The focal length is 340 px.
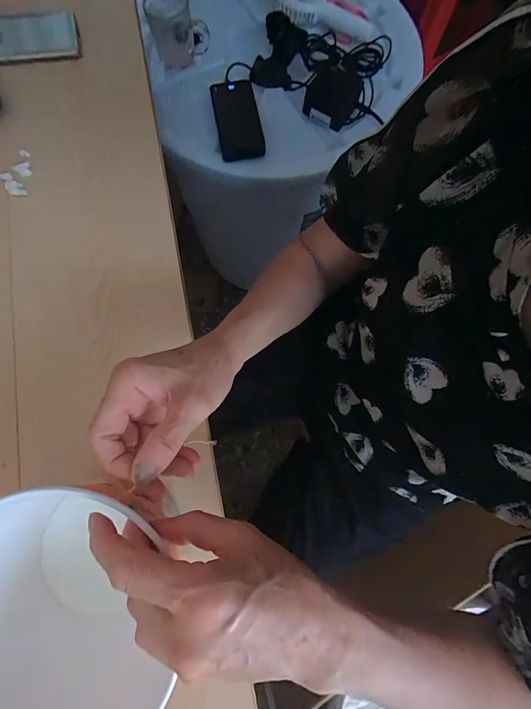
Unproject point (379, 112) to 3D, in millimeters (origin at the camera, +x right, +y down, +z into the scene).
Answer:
(216, -455, 629)

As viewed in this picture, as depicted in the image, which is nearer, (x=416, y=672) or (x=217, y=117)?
(x=416, y=672)

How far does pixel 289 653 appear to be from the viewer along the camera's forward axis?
0.181m

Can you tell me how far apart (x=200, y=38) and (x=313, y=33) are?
0.220 m

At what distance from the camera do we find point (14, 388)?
37.9 cm

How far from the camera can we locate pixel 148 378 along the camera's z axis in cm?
23.5

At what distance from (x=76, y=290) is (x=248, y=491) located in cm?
82.2

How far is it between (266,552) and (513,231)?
0.253 meters

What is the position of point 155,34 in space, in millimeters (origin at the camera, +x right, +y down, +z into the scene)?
(-197, -574, 597)

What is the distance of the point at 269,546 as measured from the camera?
0.209 m

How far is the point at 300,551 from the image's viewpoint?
1.758 ft

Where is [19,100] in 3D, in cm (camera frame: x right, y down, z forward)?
(-32.9, -33.9, 44.5)

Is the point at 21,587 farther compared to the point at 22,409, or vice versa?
the point at 22,409

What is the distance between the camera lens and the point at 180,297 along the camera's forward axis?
48.5cm

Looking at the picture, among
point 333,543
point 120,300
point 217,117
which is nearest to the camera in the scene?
point 120,300

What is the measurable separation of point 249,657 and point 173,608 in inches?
1.91

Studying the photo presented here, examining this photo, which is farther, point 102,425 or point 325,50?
point 325,50

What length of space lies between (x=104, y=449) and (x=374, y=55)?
0.816m

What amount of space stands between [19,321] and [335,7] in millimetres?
827

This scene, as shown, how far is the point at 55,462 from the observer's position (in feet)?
1.283

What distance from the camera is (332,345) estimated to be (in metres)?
0.457

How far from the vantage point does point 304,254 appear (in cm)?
38.7

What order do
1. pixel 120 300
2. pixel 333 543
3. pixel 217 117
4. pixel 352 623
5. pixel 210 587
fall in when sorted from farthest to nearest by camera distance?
pixel 217 117 → pixel 333 543 → pixel 120 300 → pixel 352 623 → pixel 210 587
